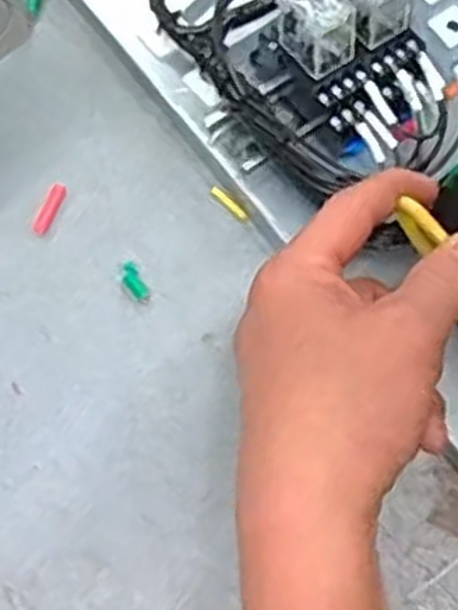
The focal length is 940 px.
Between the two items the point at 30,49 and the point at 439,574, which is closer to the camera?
the point at 439,574

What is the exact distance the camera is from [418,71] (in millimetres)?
425

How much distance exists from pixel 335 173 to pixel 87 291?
0.414 ft

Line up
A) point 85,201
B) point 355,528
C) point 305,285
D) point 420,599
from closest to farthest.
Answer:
point 355,528, point 305,285, point 420,599, point 85,201

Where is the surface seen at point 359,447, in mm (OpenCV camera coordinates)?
(42, 45, 305)

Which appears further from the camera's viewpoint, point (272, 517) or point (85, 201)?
point (85, 201)

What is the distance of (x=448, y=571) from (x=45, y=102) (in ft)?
0.960

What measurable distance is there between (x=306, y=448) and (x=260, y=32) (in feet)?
0.760

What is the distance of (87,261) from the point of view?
0.442 metres

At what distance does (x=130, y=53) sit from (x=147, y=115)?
35 millimetres

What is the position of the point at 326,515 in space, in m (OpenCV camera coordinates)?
(0.030, 0.064, 0.293)

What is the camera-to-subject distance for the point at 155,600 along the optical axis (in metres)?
0.381

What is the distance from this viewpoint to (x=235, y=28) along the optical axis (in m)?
0.459

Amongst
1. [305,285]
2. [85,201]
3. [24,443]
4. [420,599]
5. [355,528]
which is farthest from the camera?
[85,201]

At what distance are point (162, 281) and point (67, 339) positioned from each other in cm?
5.0

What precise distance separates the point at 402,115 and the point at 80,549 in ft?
0.765

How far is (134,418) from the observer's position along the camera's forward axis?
410mm

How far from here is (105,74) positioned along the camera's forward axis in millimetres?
478

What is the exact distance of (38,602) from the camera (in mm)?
384

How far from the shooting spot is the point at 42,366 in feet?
1.386

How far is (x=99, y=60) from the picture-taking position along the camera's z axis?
0.483 metres

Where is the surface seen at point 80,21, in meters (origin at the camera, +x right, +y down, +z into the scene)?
(-0.080, -0.152, 0.494)

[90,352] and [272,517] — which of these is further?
[90,352]
